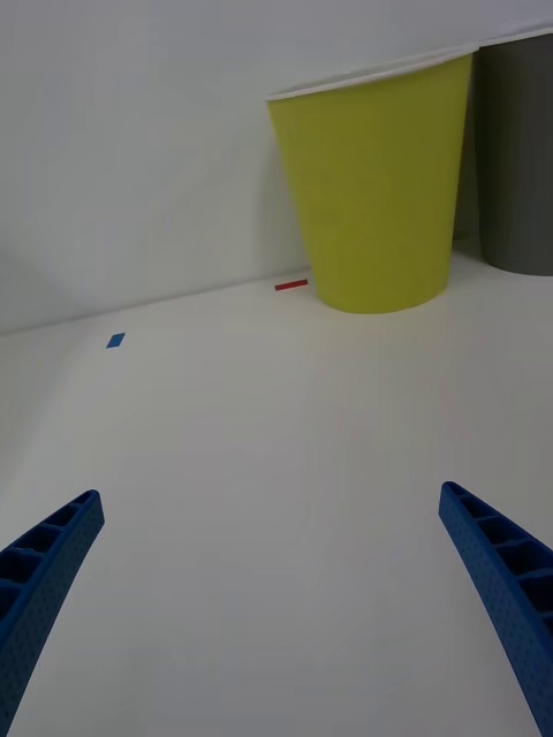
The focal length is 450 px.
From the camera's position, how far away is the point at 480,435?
0.324 metres

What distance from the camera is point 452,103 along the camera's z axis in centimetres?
39.3

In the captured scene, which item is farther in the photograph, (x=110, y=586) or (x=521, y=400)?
(x=521, y=400)

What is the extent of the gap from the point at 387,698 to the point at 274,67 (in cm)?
59.3

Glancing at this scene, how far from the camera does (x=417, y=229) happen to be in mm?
452

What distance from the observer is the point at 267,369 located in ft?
1.520

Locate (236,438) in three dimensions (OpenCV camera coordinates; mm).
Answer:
(-32, 57, 382)

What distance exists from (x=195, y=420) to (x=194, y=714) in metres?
0.240

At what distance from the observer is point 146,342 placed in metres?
0.577

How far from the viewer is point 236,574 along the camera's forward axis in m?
0.268

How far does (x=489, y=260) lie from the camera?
1.796ft

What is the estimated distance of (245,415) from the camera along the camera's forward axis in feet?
1.332

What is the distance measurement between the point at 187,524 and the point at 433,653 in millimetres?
171

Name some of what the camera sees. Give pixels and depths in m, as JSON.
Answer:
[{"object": "light green bin", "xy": [373, 190], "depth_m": 0.423}, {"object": "gray bin", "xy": [517, 149], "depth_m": 0.440}]

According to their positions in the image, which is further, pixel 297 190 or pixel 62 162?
pixel 62 162

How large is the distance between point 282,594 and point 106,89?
22.56 inches

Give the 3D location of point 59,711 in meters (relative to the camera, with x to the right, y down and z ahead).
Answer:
(-0.106, 0.168, 0.221)

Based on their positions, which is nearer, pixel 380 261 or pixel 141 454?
pixel 141 454
